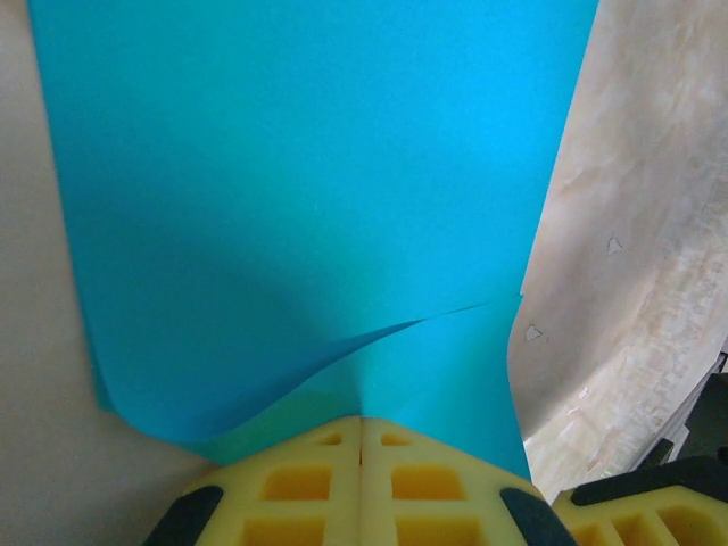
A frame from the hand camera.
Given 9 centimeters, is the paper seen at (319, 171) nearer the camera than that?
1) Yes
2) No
1) Yes
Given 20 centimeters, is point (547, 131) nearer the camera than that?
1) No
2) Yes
2) Yes
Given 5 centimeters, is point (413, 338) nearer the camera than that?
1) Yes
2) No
2) No
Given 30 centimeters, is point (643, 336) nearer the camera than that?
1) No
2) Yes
2) Yes
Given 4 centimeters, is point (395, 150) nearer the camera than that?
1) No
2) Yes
1) No
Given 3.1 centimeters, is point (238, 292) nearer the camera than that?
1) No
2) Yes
1) No
